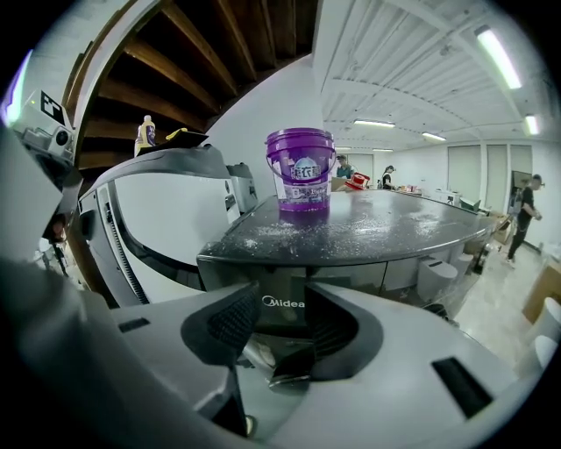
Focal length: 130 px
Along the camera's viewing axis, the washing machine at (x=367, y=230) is 6.5 inches out.
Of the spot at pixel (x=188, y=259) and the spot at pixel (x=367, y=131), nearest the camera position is the spot at pixel (x=188, y=259).
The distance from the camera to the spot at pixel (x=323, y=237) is 6.5 inches.
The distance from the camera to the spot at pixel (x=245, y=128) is 52.6 inches.
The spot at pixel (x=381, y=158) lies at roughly 191.7 inches from the camera.
